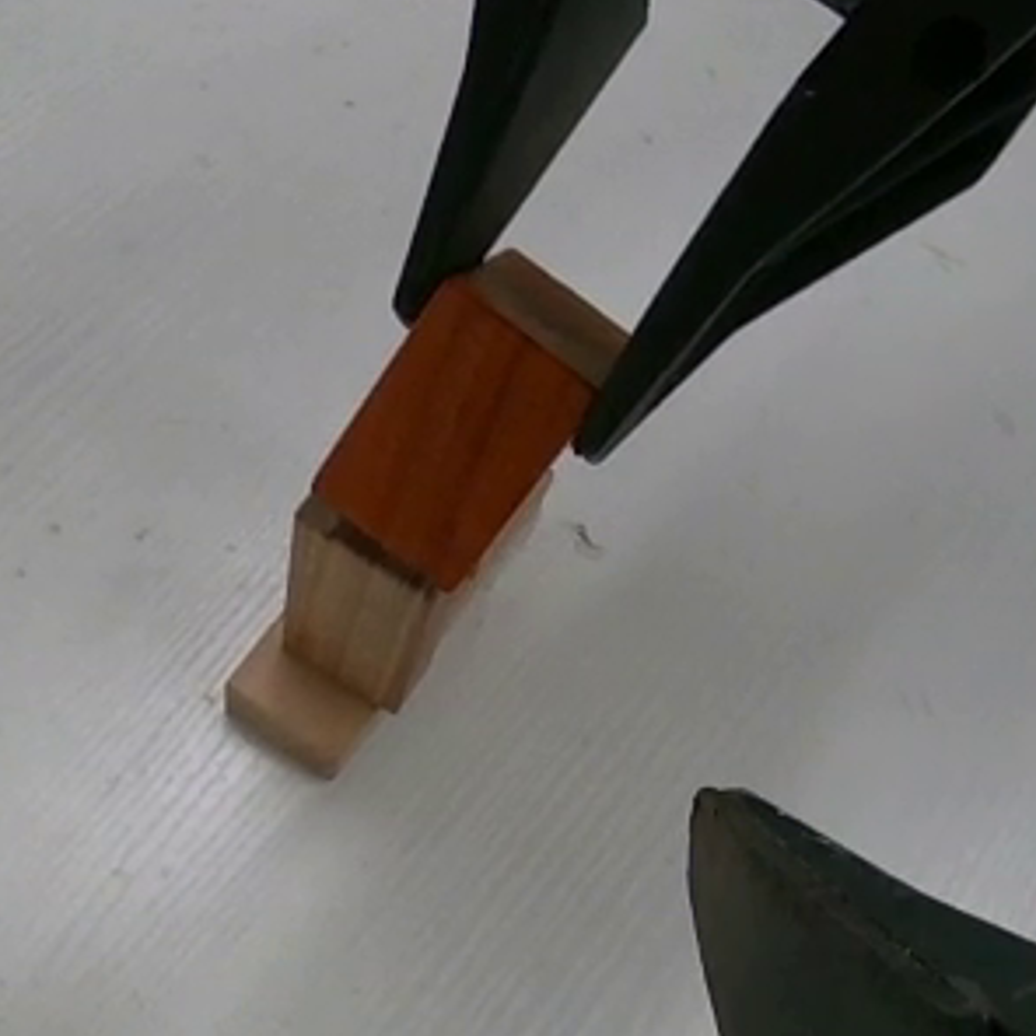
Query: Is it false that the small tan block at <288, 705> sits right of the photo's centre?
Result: yes
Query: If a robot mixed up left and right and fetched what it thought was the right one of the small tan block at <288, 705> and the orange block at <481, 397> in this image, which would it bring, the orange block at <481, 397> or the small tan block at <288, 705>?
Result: the small tan block
